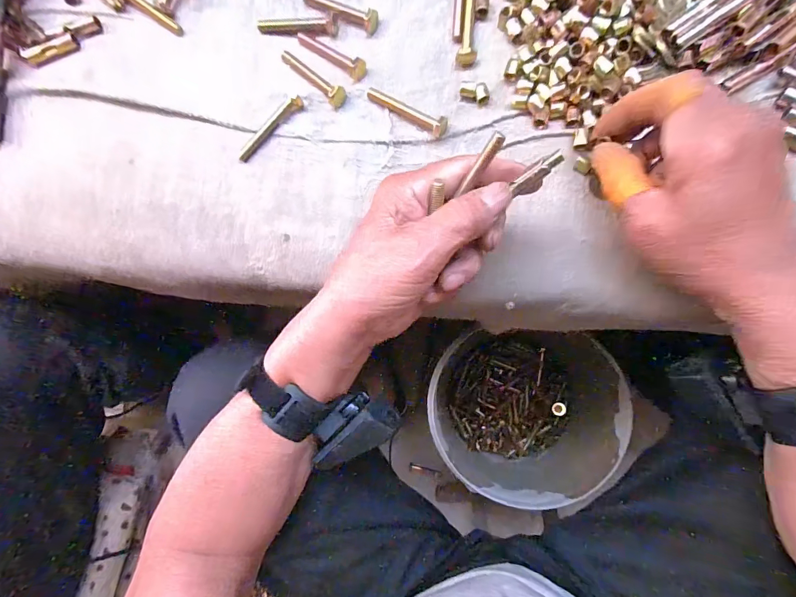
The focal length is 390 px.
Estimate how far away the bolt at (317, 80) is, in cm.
29.6
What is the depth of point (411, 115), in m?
0.280
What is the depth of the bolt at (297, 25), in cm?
30.3
